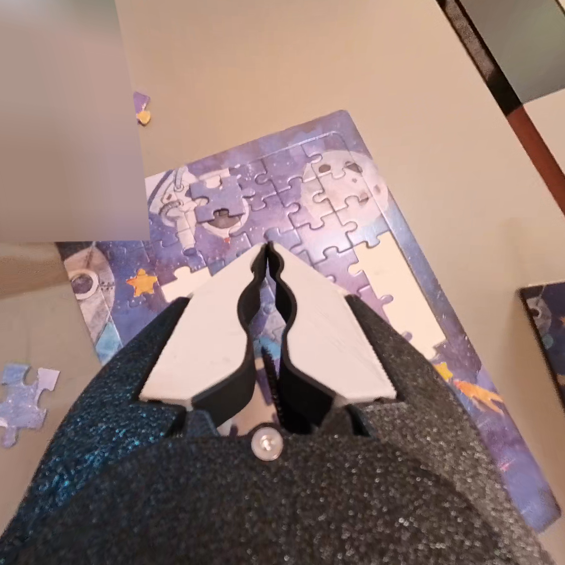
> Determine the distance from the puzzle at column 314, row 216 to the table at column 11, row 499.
23.2cm
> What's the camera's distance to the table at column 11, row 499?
13.8cm
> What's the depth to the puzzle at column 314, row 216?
18.3cm
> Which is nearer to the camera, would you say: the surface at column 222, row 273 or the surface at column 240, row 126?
The surface at column 222, row 273
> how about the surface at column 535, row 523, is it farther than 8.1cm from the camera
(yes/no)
Yes
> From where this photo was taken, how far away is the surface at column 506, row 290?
19.8cm
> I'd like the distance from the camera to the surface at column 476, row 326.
19.1cm
